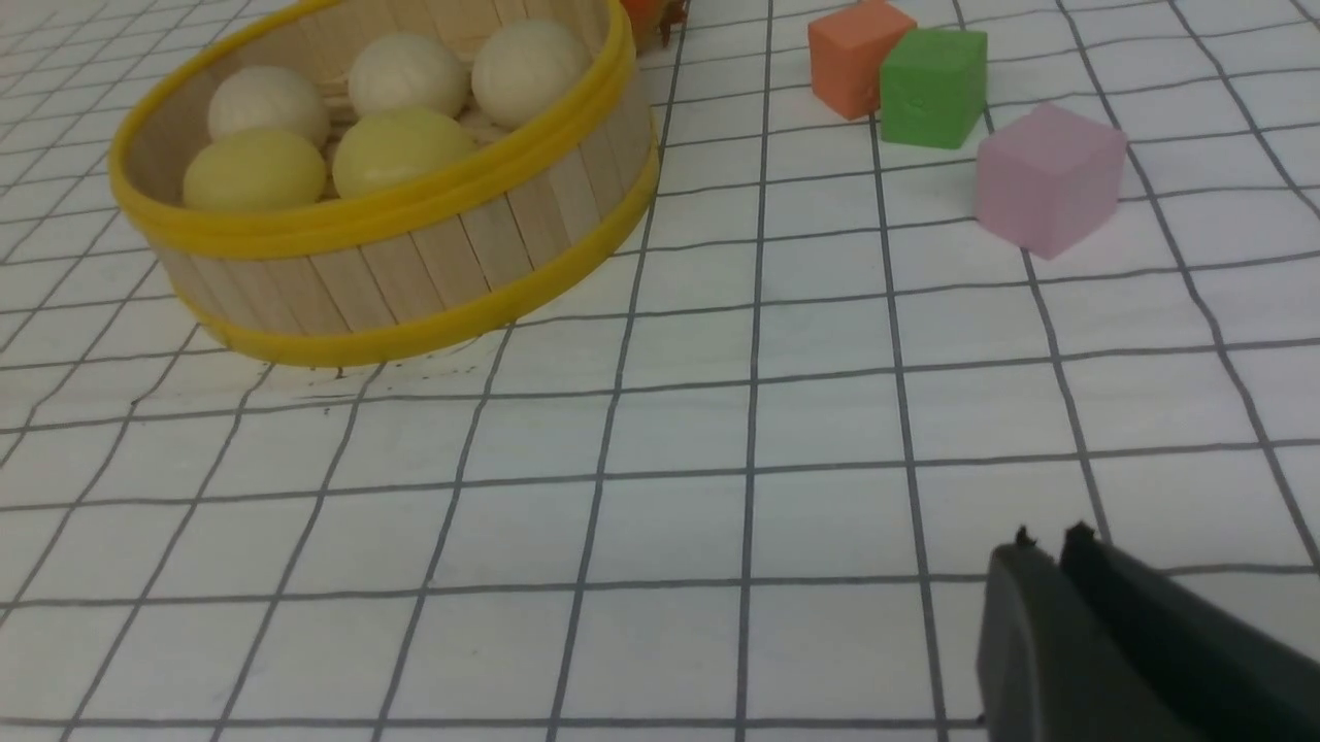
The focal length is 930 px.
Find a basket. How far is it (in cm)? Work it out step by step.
Position in the image: (413, 262)
Edges: (109, 183), (656, 183)
Apparent size = 656 - 109 = 547 px
Physical size ≈ 21.4 cm
Distance = focal length * physical size / apparent size = 930 * 21.4 / 547 = 36.4 cm
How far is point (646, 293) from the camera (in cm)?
34.7
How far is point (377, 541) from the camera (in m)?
0.297
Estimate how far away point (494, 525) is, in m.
0.290
